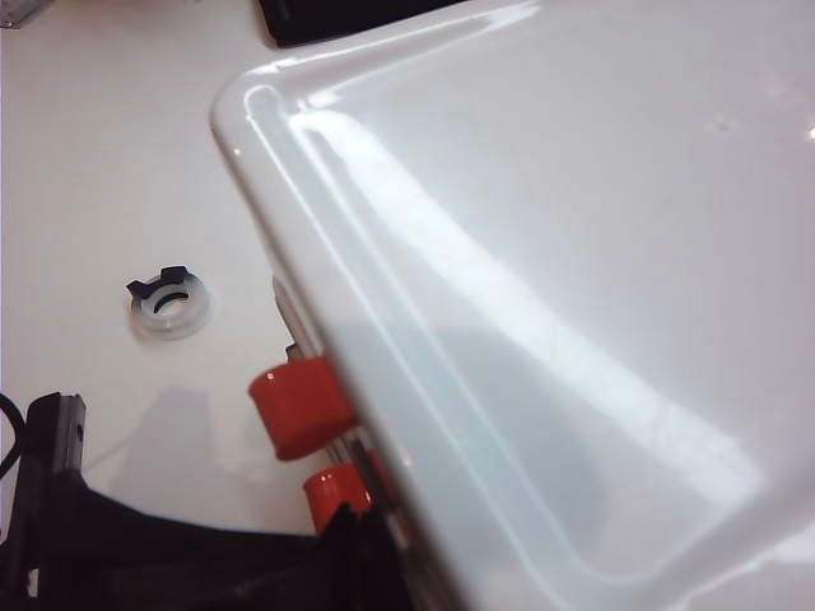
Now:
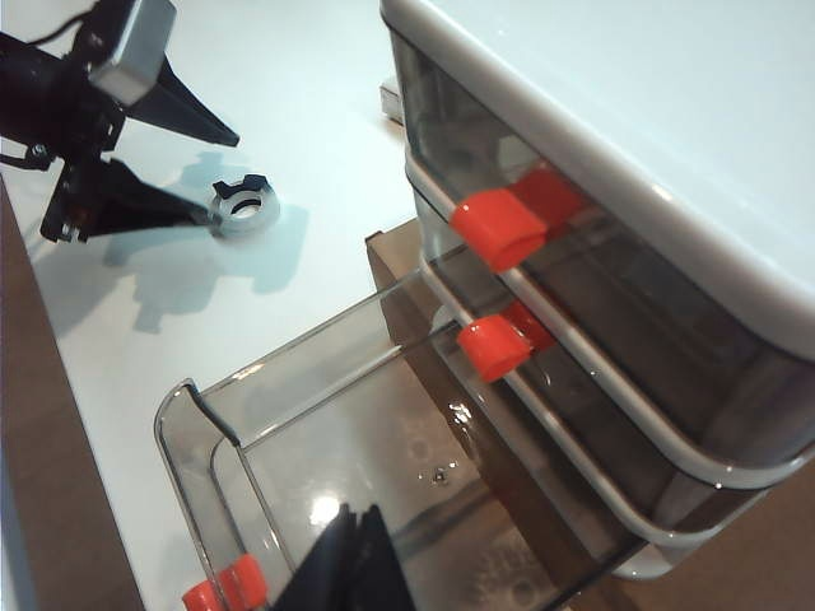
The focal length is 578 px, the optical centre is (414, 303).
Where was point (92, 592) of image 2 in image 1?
out of view
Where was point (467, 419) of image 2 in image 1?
hidden
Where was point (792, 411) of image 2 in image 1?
on the gripper
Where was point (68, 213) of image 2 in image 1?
moved
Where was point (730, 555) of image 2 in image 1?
out of view
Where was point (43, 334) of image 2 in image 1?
out of view
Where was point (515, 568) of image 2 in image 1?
out of view
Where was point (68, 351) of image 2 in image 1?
out of view
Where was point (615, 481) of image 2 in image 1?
out of view
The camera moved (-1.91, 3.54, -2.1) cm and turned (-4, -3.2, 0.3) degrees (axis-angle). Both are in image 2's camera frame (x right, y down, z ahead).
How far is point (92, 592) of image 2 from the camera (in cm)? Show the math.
In image 1: out of view, so can't triangulate
Depth by eye ≈ 30.0 cm
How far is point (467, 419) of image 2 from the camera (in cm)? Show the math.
In image 1: hidden, so can't triangulate
Depth by eye ≈ 26.9 cm
